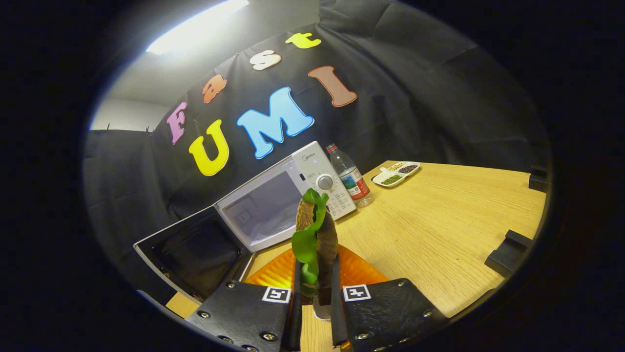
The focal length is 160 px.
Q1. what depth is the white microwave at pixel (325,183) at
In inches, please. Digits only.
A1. 16.3

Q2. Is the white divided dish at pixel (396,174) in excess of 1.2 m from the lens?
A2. nope

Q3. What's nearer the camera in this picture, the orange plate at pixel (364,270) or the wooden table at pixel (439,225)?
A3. orange plate

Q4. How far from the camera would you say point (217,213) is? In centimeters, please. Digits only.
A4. 40.5

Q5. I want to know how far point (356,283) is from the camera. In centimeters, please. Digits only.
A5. 7.6

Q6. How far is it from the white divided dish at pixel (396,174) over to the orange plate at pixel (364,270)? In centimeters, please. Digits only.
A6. 47.3

